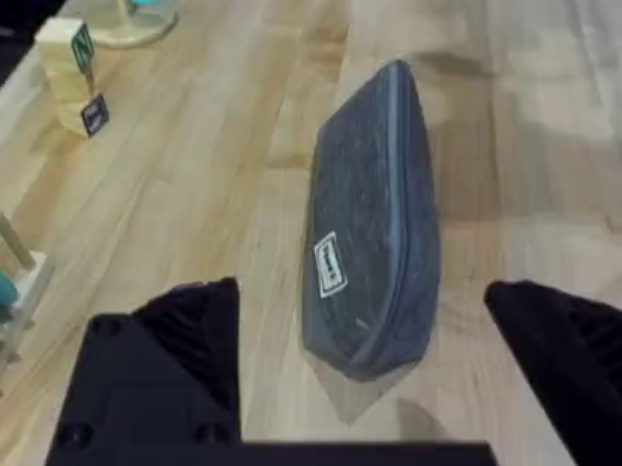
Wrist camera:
Q: The surface at (48, 72) to the surface at (465, 32), how far? (Unit: mm)
A: 399 mm
Q: From the surface at (553, 164), how far is the surface at (321, 38)? (Unit: mm)
A: 250 mm
Q: How far off is the surface at (324, 80) from whoever took this picture? (Unit: mm)
A: 520 mm
Q: The surface at (553, 164) is how far from the camera? (Unit: mm)
A: 463 mm
Q: Which is closer to the camera if you compare the surface at (321, 38) and the surface at (547, 224)?
A: The surface at (547, 224)
Q: Which is farther away in this picture, the surface at (222, 191) or the surface at (465, 32)?
A: The surface at (465, 32)
